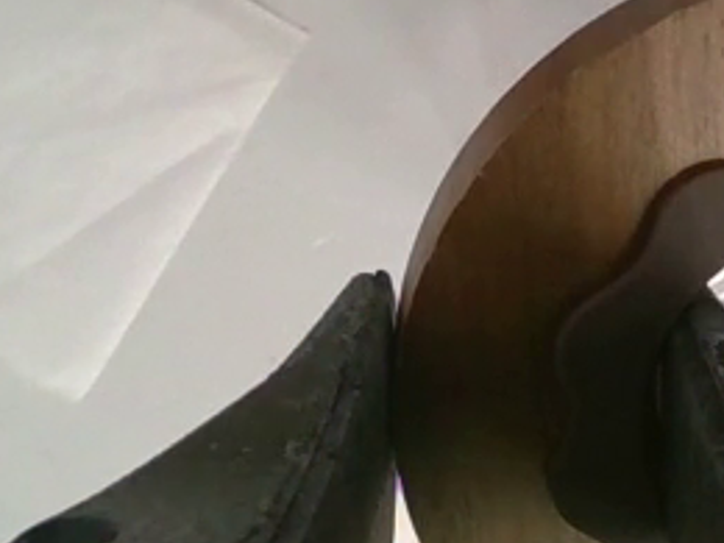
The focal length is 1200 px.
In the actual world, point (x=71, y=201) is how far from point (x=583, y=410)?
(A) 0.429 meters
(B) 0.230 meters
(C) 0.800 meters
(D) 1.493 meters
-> (B)
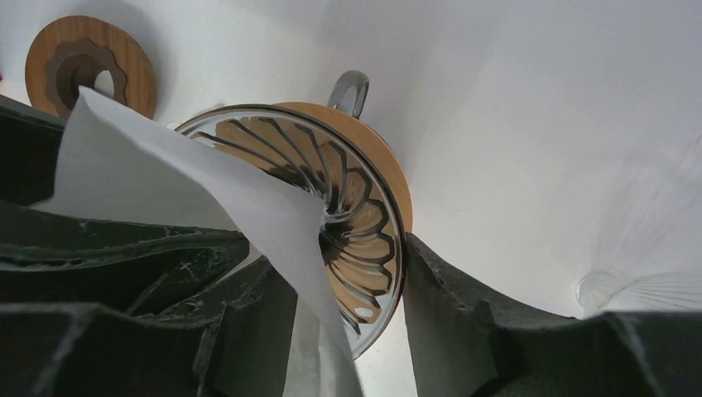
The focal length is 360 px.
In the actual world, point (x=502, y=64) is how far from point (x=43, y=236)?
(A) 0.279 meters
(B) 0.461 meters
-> (A)
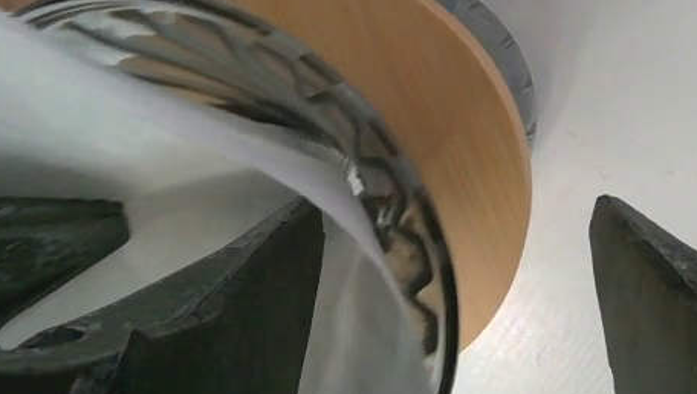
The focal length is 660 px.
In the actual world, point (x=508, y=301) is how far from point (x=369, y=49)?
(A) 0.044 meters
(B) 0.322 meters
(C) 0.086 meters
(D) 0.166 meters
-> (D)
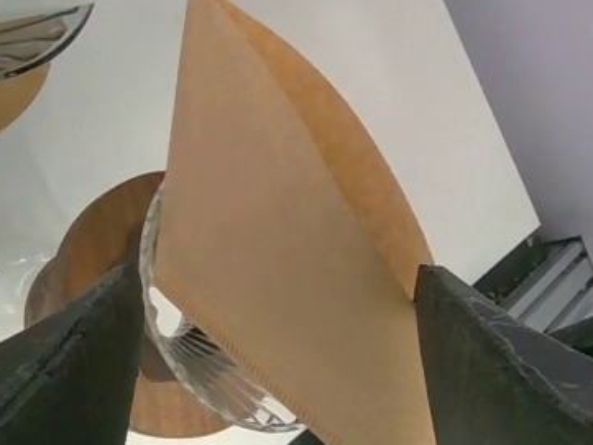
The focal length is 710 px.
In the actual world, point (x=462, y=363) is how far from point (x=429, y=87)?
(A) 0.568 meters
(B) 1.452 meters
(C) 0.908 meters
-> (A)
